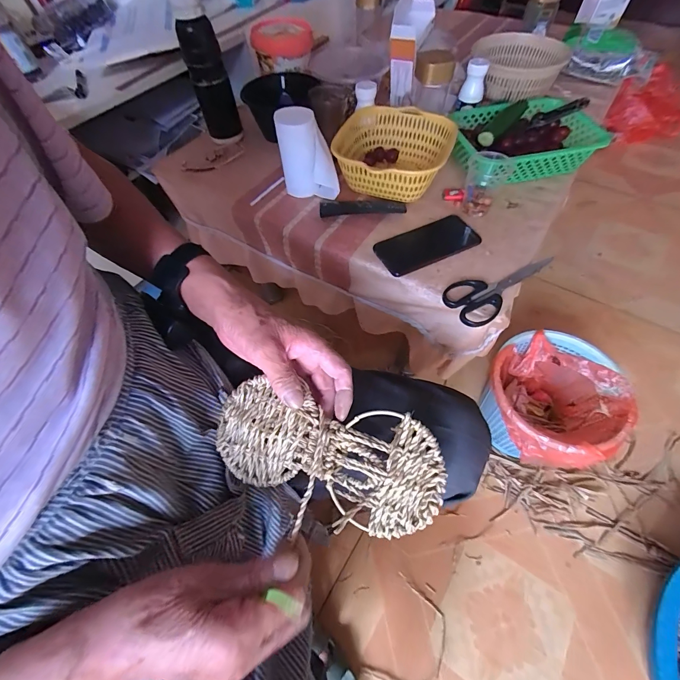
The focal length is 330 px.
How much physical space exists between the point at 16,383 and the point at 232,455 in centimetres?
17.8

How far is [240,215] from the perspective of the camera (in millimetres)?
608

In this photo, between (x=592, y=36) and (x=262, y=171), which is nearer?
(x=262, y=171)

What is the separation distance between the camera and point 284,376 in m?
0.313

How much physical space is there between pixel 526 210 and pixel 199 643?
696 mm

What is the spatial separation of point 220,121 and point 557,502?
1.108 m

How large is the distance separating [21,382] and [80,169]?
0.643 feet

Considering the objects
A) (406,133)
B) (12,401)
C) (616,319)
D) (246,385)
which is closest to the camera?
(12,401)

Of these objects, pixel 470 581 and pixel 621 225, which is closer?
pixel 470 581

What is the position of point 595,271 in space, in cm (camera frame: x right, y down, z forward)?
(79.8, -21.4, 104.3)

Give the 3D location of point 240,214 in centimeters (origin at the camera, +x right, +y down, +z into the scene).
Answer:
(-17.9, -22.8, 60.4)

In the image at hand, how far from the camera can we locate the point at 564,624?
0.622 m

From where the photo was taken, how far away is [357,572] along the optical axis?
67.5 centimetres

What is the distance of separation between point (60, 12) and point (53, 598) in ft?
3.405

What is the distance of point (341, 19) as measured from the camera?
96.8cm

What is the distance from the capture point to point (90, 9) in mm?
714

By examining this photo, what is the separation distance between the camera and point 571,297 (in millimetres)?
1008

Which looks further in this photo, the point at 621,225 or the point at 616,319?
the point at 621,225

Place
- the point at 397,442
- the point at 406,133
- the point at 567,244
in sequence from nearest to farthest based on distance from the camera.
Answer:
1. the point at 397,442
2. the point at 406,133
3. the point at 567,244

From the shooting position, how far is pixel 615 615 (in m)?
0.622

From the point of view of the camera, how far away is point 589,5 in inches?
33.34

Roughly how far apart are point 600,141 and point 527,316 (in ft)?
1.641

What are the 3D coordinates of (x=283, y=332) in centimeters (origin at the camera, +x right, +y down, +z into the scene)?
(-5.3, -0.7, 31.2)
